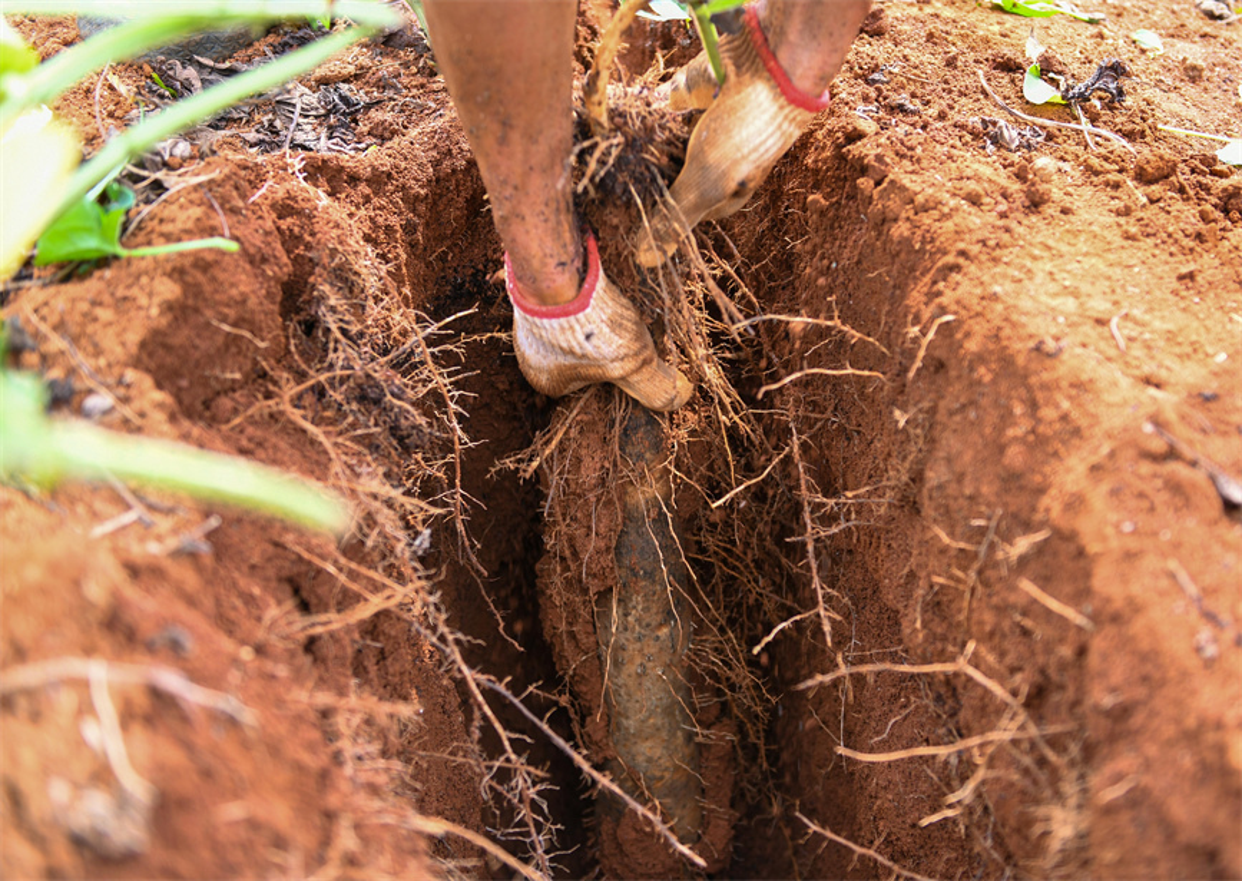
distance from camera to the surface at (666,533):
84.2cm
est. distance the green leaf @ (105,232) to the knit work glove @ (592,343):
30.5cm
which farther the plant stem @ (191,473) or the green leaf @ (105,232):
the green leaf
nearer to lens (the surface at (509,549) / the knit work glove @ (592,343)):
the knit work glove @ (592,343)
